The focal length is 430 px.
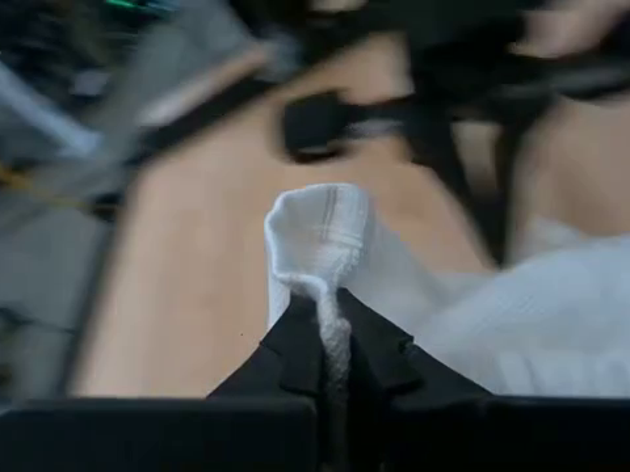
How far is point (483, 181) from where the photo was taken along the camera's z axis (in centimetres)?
20.1

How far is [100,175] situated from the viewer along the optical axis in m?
3.29

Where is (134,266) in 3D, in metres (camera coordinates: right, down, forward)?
(-0.254, 0.043, 0.581)

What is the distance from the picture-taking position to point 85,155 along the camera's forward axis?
3.78 metres

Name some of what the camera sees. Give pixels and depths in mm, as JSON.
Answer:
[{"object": "towel", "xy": [318, 281], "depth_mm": 106}]

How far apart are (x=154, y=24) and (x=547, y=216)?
5.48 metres

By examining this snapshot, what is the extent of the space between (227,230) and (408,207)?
0.23 metres

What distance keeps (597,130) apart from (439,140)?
21.2 centimetres

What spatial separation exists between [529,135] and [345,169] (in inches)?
10.93

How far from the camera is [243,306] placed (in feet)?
1.41

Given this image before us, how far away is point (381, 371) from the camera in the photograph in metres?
0.07

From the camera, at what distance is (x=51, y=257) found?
2914 millimetres

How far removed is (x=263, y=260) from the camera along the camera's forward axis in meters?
0.45

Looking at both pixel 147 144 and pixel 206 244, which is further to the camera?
pixel 147 144

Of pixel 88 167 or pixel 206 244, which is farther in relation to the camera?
pixel 88 167

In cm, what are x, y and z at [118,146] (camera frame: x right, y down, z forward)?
(-162.9, -74.6, 342.8)

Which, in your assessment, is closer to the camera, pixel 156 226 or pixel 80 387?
pixel 80 387

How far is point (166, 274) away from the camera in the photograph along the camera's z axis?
0.53 meters
